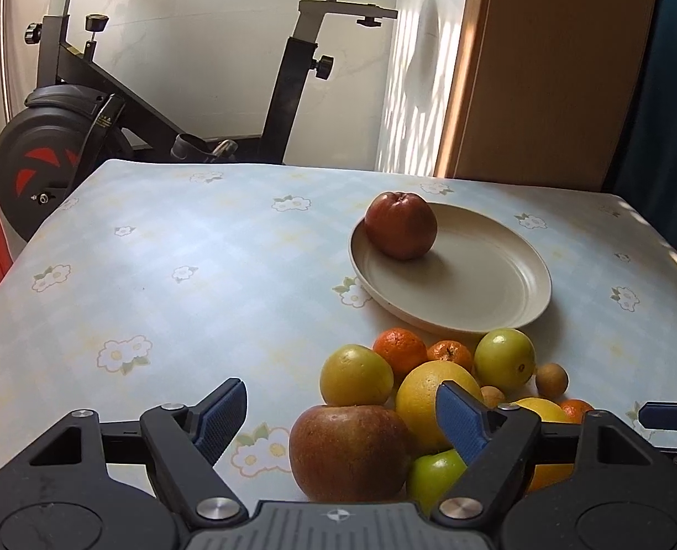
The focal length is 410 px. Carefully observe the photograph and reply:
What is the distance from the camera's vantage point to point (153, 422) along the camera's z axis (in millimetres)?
88

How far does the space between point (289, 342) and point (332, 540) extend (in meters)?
0.262

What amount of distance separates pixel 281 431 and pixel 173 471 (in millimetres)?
192

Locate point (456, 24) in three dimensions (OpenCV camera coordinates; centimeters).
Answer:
(18.9, -40.7, 56.2)

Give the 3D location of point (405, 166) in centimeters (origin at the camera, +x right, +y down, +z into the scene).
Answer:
(15.2, -24.6, 90.5)

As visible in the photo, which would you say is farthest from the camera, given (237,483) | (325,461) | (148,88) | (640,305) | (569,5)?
(148,88)

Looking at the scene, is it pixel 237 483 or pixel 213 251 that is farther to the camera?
pixel 213 251

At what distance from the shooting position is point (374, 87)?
1098 millimetres

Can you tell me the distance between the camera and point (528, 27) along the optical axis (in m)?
0.466

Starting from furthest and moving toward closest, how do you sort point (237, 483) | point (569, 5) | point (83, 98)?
point (83, 98) → point (569, 5) → point (237, 483)

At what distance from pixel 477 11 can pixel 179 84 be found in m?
0.866

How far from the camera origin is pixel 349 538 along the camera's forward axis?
0.053 meters

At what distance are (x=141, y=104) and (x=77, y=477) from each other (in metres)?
0.930

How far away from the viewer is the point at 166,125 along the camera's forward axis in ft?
2.717

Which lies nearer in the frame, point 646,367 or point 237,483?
point 237,483

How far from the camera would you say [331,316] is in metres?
0.337

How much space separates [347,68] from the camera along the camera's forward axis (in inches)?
41.47

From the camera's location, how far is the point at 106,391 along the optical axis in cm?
25.5

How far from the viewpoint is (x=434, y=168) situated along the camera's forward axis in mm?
716

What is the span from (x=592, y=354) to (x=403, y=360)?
19.6 cm

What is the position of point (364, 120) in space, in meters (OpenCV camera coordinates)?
(0.076, -0.457, 1.161)

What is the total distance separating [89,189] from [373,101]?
0.869 meters

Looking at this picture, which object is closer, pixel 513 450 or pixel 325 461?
pixel 513 450
